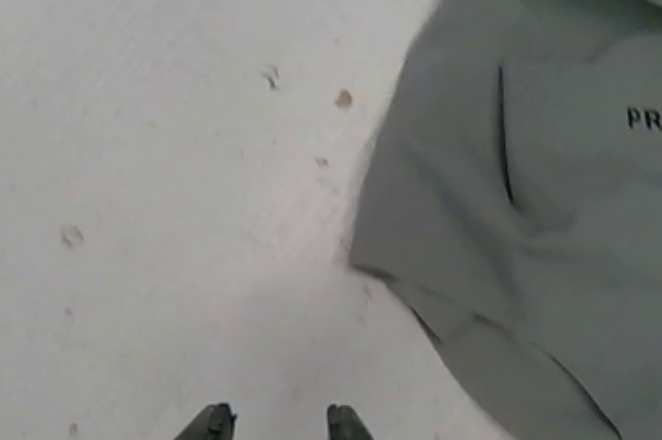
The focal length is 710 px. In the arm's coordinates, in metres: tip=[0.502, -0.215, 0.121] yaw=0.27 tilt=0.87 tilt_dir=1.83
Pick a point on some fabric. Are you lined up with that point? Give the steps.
Fabric: at (626, 206)
Where the gripper would land if it went straight down: (287, 376)
Error right in the image ~ 0.124 m
Error up in the image ~ 0.062 m
Image right, in the arm's axes = (cos(yaw), sin(yaw)) = (cos(0.27), sin(0.27)) = (0.964, 0.267)
Image up, in the arm's axes = (-sin(yaw), cos(yaw)) = (-0.267, 0.964)
Move = error right * image right + error up * image up = 0.124 * (0.964, 0.267) + 0.062 * (-0.267, 0.964) = (0.103, 0.093) m
Goal = tip + move = (0.502, -0.215) + (0.103, 0.093) = (0.605, -0.122) m
Length of the move = sqrt(0.103**2 + 0.093**2) = 0.139 m
Lined up (within 0.02 m)? 0.139 >= 0.02, so no
